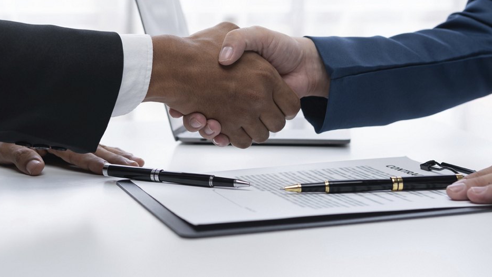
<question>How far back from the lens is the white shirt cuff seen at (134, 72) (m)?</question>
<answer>0.710 m</answer>
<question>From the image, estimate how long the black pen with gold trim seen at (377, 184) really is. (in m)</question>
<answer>0.136 m</answer>
